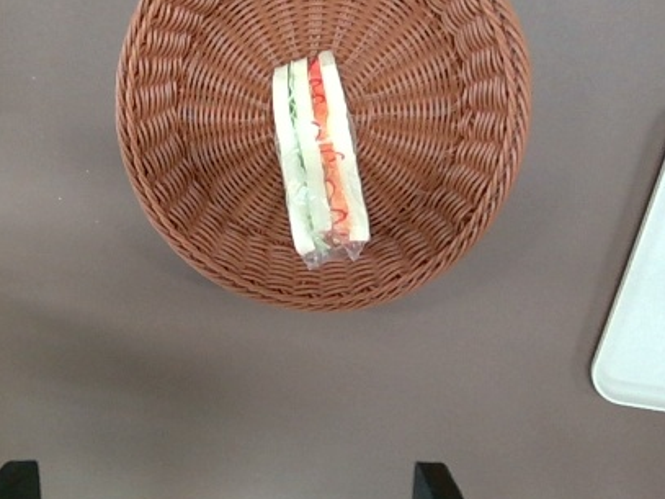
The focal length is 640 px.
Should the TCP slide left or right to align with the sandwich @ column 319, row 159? Looks like right.
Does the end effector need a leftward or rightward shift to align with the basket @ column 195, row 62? Hmm, left.
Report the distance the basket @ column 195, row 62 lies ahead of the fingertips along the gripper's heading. That'd be 35.5 cm.
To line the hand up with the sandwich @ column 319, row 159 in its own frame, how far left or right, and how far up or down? The gripper should go 4.1 cm right and 8.0 cm up.
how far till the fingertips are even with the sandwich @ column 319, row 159 Close to 27.7 cm.
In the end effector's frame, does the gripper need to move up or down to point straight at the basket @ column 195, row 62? In gripper coordinates, the vertical direction toward the basket @ column 195, row 62 is up.
